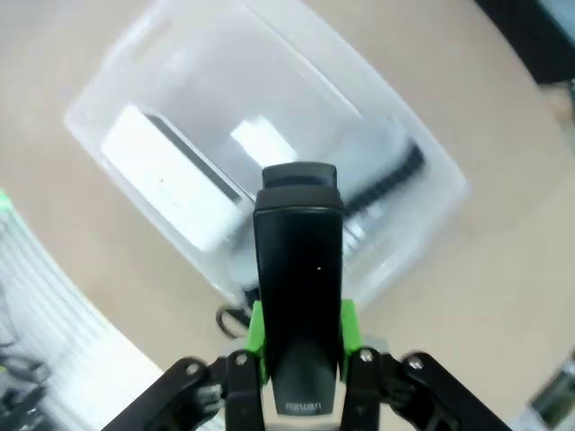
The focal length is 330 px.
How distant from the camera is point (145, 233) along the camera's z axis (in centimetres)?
32.7

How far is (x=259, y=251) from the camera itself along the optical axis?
114 mm

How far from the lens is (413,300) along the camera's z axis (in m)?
0.34

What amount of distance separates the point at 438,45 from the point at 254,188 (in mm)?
262

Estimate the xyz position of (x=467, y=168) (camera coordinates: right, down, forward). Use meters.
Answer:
(0.200, -0.060, 0.321)

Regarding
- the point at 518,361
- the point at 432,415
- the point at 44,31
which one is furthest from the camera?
the point at 518,361

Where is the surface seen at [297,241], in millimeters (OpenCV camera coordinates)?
(3, 7, 111)

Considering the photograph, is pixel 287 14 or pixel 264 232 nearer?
pixel 264 232

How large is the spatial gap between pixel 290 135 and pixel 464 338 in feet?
1.07

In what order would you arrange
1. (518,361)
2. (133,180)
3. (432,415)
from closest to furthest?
(432,415) → (133,180) → (518,361)

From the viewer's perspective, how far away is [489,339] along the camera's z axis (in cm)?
35.7

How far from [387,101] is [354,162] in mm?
110

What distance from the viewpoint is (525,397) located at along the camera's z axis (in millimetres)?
382

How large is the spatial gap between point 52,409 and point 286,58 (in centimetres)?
85.1

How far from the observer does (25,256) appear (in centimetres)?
46.9

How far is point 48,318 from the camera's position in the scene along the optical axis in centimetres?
48.8

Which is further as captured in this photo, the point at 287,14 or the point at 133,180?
the point at 287,14

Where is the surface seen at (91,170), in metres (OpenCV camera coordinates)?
(-0.221, -0.058, 0.315)

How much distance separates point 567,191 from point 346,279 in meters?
0.34

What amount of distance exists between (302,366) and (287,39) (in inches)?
11.92

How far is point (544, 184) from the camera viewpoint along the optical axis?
32.7cm

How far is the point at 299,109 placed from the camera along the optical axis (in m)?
0.31

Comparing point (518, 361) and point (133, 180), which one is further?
point (518, 361)
